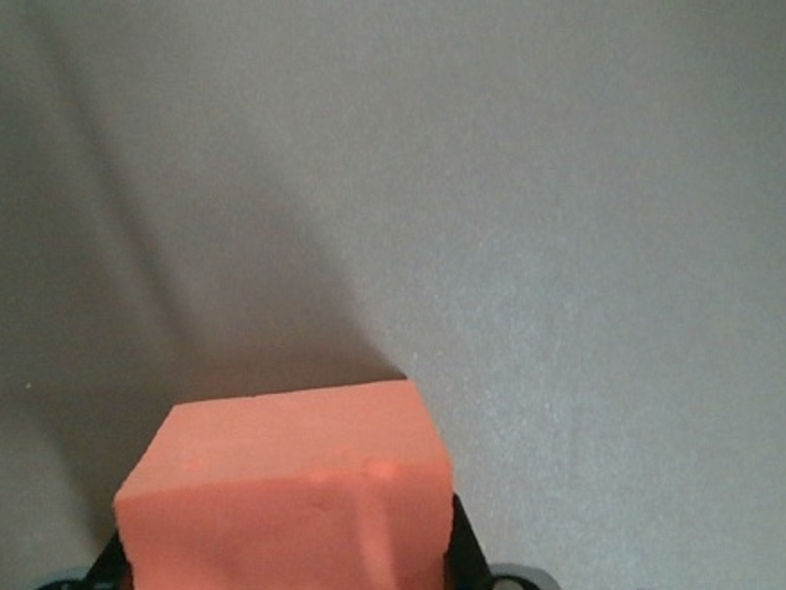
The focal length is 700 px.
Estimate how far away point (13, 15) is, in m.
0.17
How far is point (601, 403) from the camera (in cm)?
19.2
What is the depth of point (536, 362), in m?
0.19
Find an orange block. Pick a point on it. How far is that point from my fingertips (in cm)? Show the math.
Where the fingertips would meet: at (300, 522), depth ≈ 16.4 cm
Orange block: at (288, 518), depth ≈ 12.6 cm
Forward = object depth - fingertip depth = 12.6 - 16.4 = -3.8 cm
Right of the fingertips ≈ 0.0 cm
Down from the fingertips ≈ -1.4 cm
Distance = sqrt(forward^2 + right^2 + down^2) = sqrt((-3.8)^2 + 0.0^2 + (-1.4)^2) = 4.0 cm
